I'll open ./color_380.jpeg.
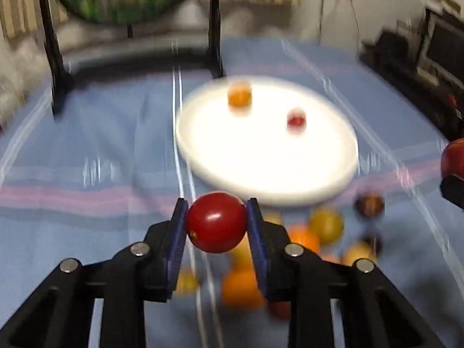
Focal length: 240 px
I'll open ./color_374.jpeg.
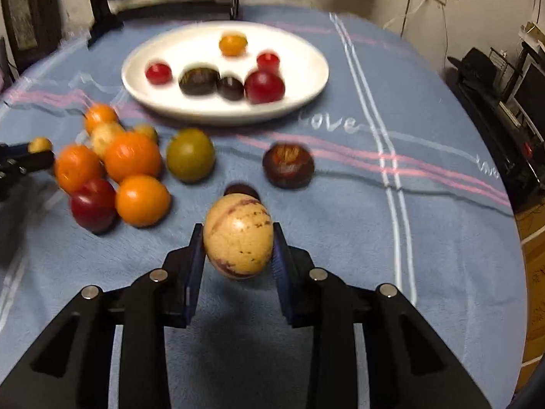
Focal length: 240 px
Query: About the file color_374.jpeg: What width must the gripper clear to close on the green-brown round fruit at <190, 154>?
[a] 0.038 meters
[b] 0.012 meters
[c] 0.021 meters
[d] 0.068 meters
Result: [a] 0.038 meters
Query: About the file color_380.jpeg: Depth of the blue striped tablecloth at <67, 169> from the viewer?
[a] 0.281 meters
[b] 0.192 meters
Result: [a] 0.281 meters
